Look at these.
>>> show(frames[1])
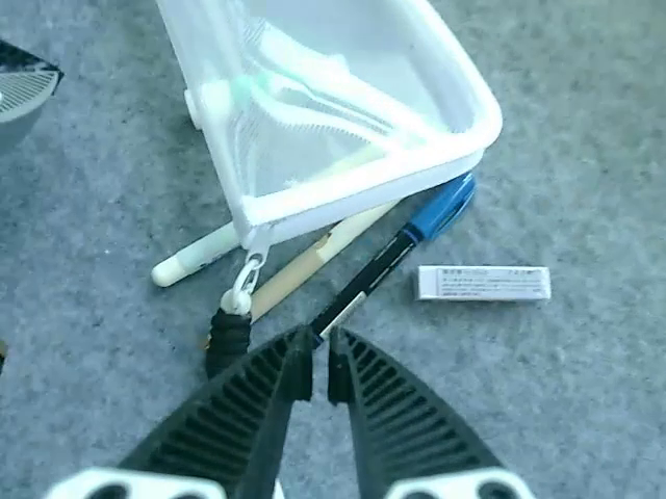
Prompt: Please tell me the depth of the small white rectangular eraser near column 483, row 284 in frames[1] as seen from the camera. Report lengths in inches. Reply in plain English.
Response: The small white rectangular eraser near column 483, row 284 in frames[1] lies at roughly 8.2 in from the camera.

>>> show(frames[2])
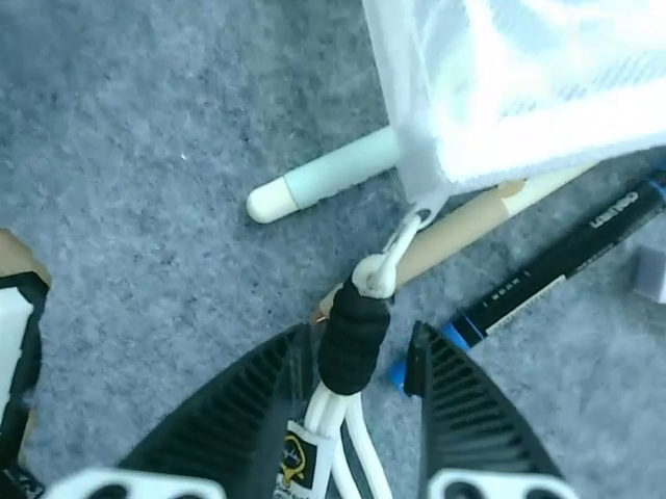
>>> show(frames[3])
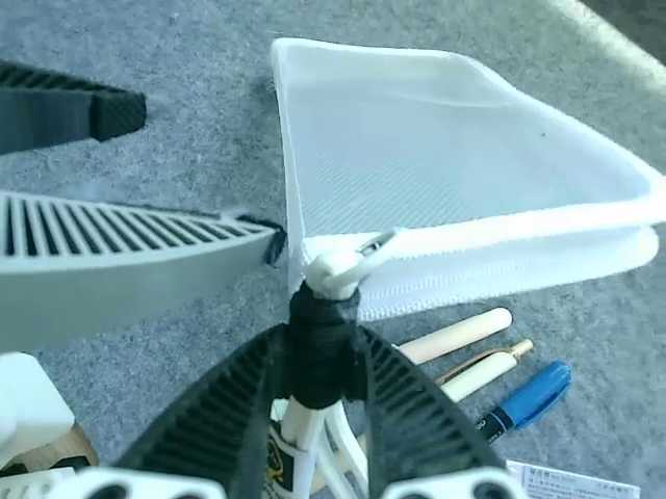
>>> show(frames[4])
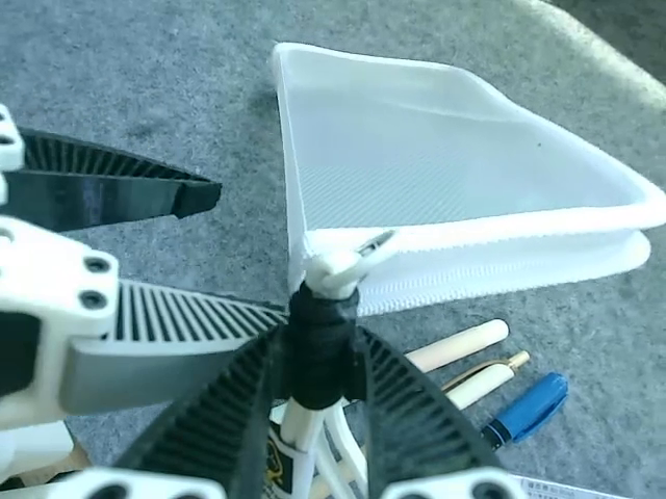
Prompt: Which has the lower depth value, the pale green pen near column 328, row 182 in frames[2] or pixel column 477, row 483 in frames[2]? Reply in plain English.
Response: Depth-wise, of the pale green pen near column 328, row 182 in frames[2] and pixel column 477, row 483 in frames[2], the nearer is pixel column 477, row 483 in frames[2].

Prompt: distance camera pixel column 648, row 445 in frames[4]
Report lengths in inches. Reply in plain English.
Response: Looking through the camera, pixel column 648, row 445 in frames[4] is about 9.0 in away.

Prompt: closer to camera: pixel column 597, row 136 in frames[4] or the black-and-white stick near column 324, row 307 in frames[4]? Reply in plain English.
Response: Of pixel column 597, row 136 in frames[4] and the black-and-white stick near column 324, row 307 in frames[4], the shallower in depth is the black-and-white stick near column 324, row 307 in frames[4].

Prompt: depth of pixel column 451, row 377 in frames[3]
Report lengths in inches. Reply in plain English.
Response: From where the picture was taken, pixel column 451, row 377 in frames[3] is about 9.2 in away.

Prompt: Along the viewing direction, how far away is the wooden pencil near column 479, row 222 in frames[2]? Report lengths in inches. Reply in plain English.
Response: From the look of it, the wooden pencil near column 479, row 222 in frames[2] is 5.4 in from the camera.

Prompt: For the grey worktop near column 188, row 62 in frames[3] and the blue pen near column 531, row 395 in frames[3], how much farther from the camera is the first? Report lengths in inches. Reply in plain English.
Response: With the blue pen near column 531, row 395 in frames[3] set to zero depth, the grey worktop near column 188, row 62 in frames[3] sits at 3.4 in.

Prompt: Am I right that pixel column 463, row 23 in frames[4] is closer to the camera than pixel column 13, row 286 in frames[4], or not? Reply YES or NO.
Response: NO

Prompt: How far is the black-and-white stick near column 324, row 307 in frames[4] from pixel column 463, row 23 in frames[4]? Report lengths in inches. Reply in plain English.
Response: Pixel column 463, row 23 in frames[4] lies at a distance from the black-and-white stick near column 324, row 307 in frames[4] of about 12.0 in.

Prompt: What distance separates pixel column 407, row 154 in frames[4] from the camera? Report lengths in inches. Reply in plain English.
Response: The z-distance from the camera to pixel column 407, row 154 in frames[4] is 11.4 in.

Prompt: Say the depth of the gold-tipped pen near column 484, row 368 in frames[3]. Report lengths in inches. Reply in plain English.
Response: The distance from the camera to the gold-tipped pen near column 484, row 368 in frames[3] comes out to 9.1 in.

